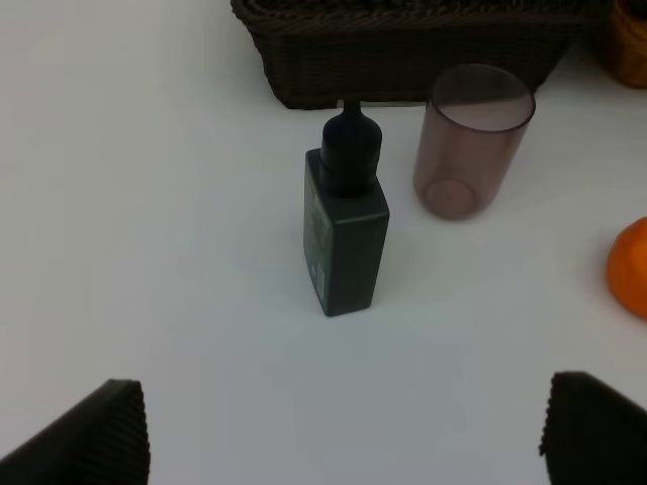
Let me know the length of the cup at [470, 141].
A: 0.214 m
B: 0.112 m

B

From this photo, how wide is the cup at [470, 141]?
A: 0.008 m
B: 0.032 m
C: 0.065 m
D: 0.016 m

C

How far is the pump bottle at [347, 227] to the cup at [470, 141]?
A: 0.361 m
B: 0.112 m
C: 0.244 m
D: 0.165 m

B

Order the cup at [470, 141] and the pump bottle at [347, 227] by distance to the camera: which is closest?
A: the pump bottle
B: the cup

A

